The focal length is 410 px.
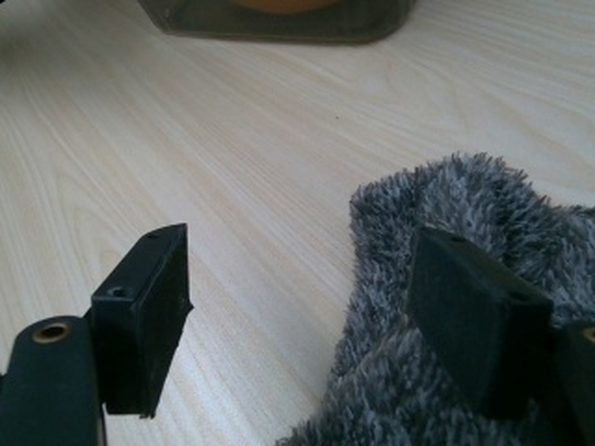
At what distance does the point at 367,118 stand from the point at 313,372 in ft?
0.415

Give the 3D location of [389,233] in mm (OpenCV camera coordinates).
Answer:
(31, 4, 144)

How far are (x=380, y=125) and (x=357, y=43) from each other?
70 millimetres

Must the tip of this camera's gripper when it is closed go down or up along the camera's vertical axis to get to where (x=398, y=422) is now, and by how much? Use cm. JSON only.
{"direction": "down", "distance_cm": 3.8}

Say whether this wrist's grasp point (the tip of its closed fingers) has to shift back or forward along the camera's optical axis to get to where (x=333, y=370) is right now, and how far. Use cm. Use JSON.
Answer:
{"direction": "forward", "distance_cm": 2.9}

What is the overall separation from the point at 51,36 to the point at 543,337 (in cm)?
44.3

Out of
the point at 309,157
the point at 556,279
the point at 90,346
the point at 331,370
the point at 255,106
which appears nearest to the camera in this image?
the point at 90,346

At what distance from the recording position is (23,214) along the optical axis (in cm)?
23.1

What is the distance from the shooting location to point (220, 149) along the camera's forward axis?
0.220 m

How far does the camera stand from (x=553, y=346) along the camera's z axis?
67 mm

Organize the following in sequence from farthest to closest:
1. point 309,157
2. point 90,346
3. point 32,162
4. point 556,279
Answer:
point 32,162
point 309,157
point 556,279
point 90,346

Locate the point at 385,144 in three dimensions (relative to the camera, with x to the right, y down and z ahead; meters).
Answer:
(0.041, -0.037, 0.195)

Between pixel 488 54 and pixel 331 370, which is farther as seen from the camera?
pixel 488 54

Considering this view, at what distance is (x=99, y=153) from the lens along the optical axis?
0.245 meters

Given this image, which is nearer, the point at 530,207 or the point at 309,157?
the point at 530,207

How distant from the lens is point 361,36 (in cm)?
23.7

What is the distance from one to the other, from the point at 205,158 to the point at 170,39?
138 mm

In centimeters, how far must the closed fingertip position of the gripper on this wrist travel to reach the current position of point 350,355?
4.8

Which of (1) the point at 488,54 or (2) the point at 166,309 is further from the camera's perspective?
(1) the point at 488,54

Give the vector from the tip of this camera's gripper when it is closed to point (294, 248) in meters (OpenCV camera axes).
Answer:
(0.000, 0.004, 0.064)

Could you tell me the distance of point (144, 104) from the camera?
262mm

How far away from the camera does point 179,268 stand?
90mm

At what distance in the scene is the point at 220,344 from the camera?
0.159 metres

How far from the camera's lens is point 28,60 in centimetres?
34.5

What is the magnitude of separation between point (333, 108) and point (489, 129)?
0.245ft

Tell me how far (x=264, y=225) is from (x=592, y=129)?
14.0cm

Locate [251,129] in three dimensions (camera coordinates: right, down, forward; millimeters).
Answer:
(-26, -52, 223)
